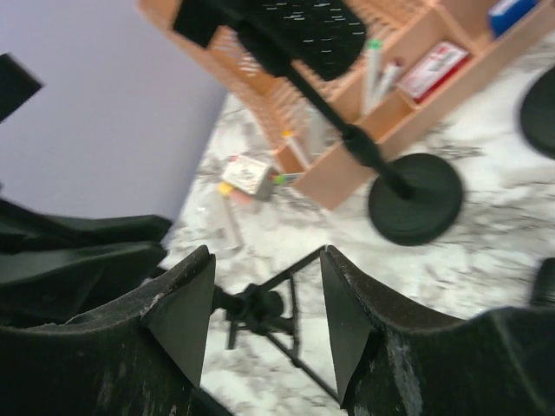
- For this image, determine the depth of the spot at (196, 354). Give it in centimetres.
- approximately 11.4cm
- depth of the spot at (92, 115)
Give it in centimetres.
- approximately 63.6cm
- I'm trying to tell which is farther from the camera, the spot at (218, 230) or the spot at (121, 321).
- the spot at (218, 230)
